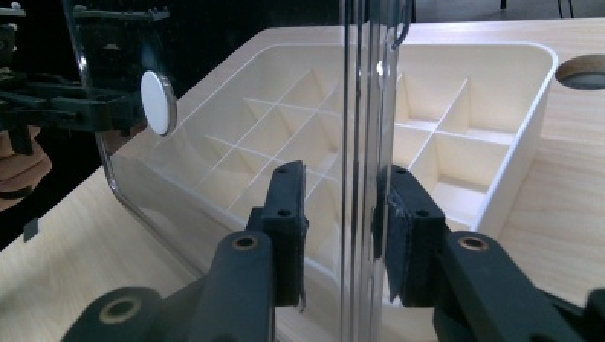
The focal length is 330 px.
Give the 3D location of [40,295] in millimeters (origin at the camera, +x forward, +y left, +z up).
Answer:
(376, 294, -140)

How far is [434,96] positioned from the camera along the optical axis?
0.280 m

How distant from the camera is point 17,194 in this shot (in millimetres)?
314

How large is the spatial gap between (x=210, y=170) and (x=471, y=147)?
0.557 feet

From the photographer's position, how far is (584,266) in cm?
18.3

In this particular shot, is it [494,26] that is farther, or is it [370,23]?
[494,26]

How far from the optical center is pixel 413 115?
0.305 metres

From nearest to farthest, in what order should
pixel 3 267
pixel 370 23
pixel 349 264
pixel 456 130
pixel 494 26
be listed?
pixel 370 23, pixel 349 264, pixel 456 130, pixel 494 26, pixel 3 267

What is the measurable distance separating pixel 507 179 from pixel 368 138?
130 millimetres

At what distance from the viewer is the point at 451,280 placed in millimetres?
65

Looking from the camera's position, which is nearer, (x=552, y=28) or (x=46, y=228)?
(x=552, y=28)

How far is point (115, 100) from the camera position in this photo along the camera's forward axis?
26.6 centimetres

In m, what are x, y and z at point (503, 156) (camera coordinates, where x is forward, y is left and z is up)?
(0.210, -0.130, 0.009)

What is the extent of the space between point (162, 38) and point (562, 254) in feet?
0.898

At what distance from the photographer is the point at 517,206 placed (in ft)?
0.724

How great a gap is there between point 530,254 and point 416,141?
10.3 cm

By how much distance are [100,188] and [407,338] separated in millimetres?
476

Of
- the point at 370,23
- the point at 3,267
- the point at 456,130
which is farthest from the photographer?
the point at 3,267

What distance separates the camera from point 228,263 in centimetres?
6.6

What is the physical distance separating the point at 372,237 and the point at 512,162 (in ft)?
0.396

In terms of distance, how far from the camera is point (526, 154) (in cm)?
19.8

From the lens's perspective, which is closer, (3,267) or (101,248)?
(101,248)

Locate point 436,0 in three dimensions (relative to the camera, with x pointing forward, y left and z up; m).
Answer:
(1.707, -0.699, 0.891)
